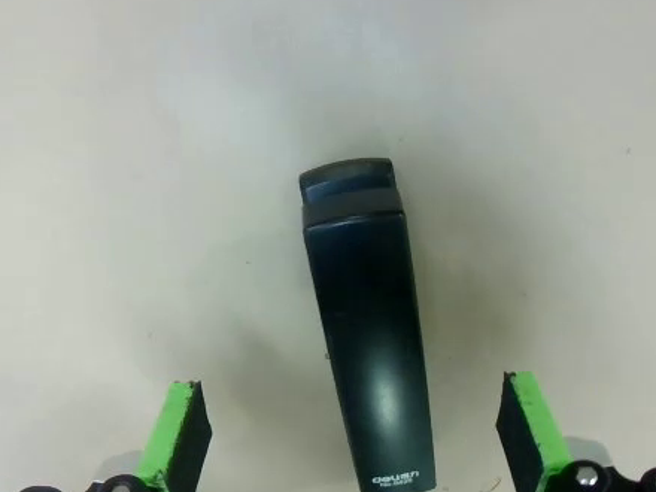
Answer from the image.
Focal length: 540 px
Which would the camera see as farther away: the spot at pixel (41, 73) or the black stapler at (361, 315)?
a. the black stapler at (361, 315)
b. the spot at pixel (41, 73)
Answer: b
Find the distance between the spot at pixel (453, 219) and the camera.
a. 10.8 cm
b. 18.8 cm
c. 6.2 cm
Answer: b
Is it more than 30 cm from the camera to the spot at pixel (644, 196)?
a. Yes
b. No
Answer: b
Estimate the real-world distance between the spot at pixel (41, 73) and the black stapler at (361, 315).
a. 8.3 cm
b. 2.5 cm
c. 15.0 cm
d. 4.6 cm
Answer: c
